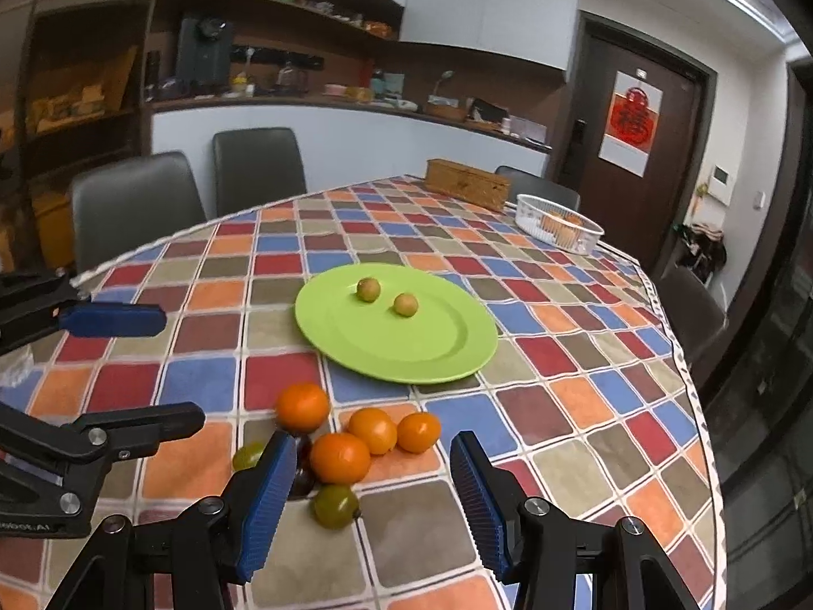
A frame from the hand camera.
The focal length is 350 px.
Pushed sideways the long way to the frame's border, which border does the white basket seen at (539, 217) hit, left or right?
left

Hit the white basket seen at (539, 217) from its left side, as seen in the image: would it move toward the picture's middle?
no

